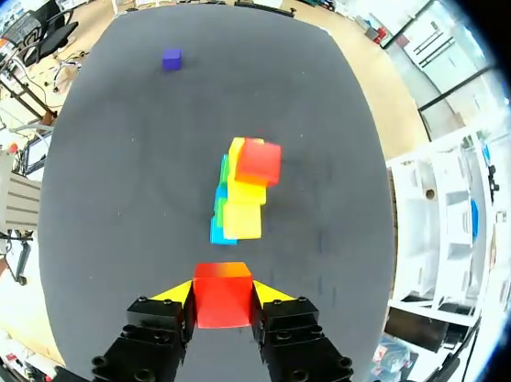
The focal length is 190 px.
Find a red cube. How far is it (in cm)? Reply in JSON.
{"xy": [259, 159], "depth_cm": 14.1}
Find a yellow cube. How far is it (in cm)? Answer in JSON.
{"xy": [240, 215], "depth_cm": 16.4}
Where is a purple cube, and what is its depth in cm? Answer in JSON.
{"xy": [172, 55], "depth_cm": 23.6}
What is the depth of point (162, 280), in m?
0.23
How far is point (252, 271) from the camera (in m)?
0.25
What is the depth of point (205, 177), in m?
0.25
